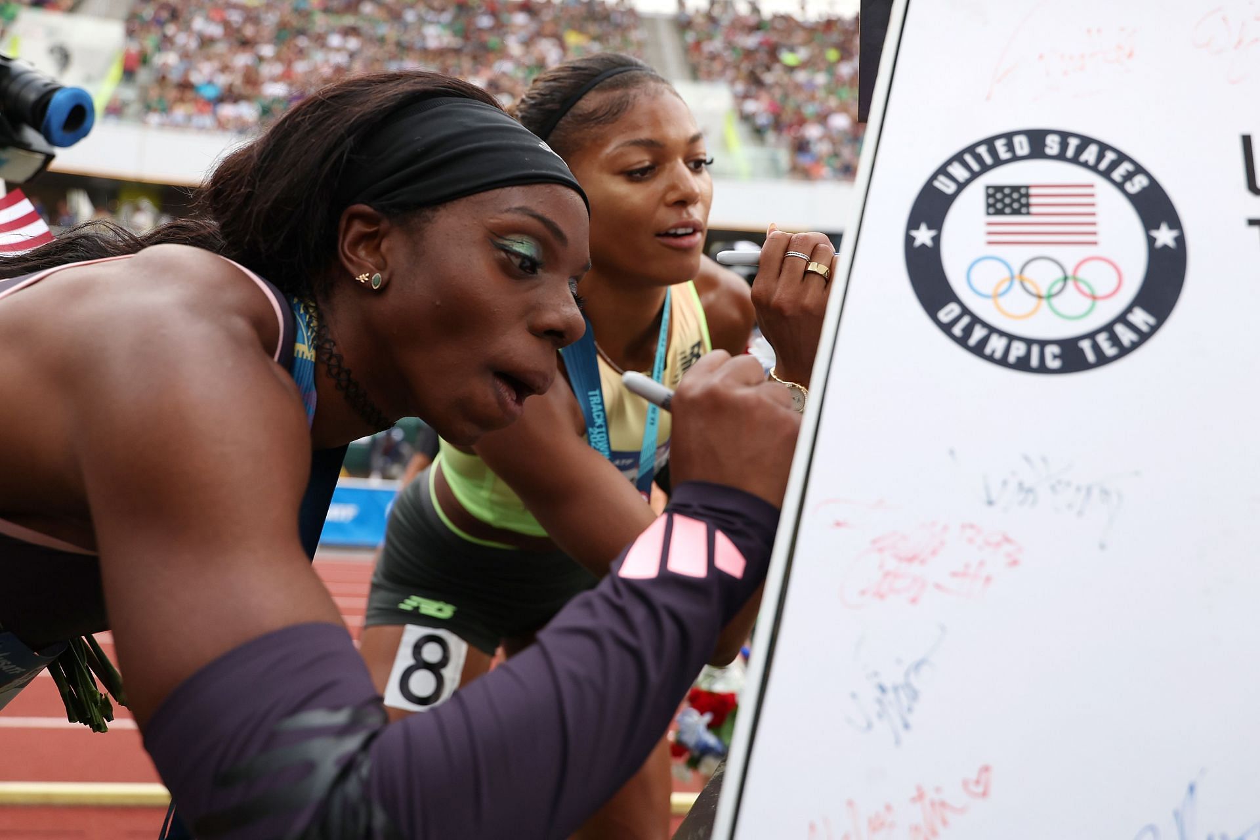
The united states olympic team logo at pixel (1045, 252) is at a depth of 1.05 meters.
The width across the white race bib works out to 0.09 meters.
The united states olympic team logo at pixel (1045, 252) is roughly 0.17 meters across.
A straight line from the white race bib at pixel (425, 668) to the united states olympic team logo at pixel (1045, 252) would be 0.87 meters long.
